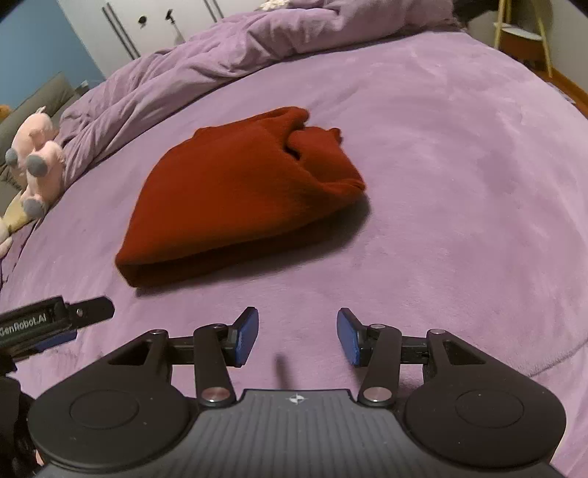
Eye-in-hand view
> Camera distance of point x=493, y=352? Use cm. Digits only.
12.4
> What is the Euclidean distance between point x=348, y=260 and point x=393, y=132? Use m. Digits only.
0.171
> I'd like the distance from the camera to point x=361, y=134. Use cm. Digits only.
29.3
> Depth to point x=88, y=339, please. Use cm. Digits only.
27.0
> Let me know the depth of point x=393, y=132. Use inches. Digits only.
10.9
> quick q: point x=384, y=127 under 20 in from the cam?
yes
